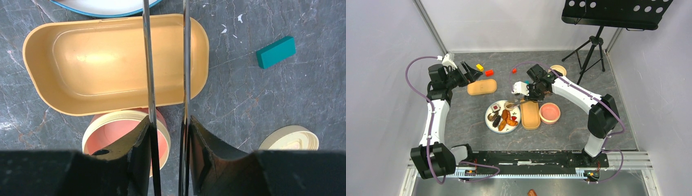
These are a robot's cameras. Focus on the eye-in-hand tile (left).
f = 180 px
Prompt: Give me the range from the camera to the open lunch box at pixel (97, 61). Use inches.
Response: The camera is 8.7 inches from the open lunch box at pixel (97, 61).

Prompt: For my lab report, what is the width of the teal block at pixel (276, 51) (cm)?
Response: Roughly 2.8 centimeters.

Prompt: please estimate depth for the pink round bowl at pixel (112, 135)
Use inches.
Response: That's 10.8 inches.

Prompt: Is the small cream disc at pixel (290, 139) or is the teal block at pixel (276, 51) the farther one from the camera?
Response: The small cream disc is the more distant one.

